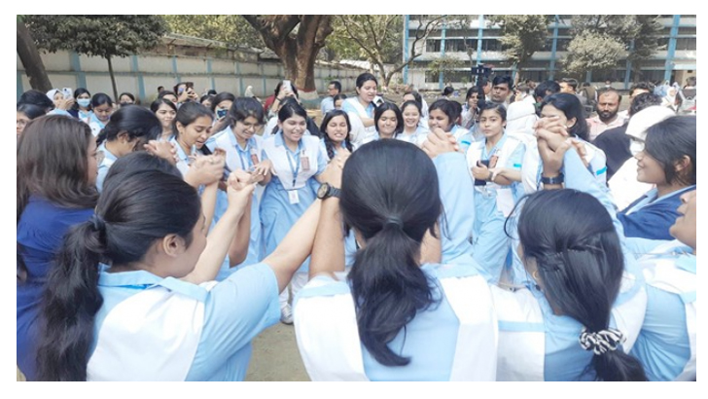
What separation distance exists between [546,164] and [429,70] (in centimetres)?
3443

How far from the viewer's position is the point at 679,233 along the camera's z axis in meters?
1.29

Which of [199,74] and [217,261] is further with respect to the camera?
[199,74]

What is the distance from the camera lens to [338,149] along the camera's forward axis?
12.4ft

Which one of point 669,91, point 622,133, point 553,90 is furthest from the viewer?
point 669,91

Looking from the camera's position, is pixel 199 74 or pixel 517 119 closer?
pixel 517 119

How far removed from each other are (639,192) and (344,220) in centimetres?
180

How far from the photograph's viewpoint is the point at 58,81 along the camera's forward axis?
544 inches

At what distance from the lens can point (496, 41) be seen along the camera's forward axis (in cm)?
3478

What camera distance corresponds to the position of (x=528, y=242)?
117 centimetres

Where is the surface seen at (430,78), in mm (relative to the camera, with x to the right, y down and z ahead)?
(5637, -8940, 36031)

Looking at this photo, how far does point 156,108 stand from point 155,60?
14.6 m

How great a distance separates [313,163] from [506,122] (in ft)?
5.32

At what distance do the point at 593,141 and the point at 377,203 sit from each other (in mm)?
3252

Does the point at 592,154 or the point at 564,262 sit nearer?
the point at 564,262

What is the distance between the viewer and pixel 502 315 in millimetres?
1126

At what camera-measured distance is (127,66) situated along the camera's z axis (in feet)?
53.2

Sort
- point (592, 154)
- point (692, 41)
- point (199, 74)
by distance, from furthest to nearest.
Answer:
point (692, 41), point (199, 74), point (592, 154)

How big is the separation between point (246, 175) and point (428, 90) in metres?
35.2

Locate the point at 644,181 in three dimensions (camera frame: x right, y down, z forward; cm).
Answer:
(111, -7, 186)

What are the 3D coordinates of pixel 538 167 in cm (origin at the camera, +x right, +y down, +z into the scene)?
(85, -15, 226)

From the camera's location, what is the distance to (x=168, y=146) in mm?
2195

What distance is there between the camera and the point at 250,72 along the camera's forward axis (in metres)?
23.1
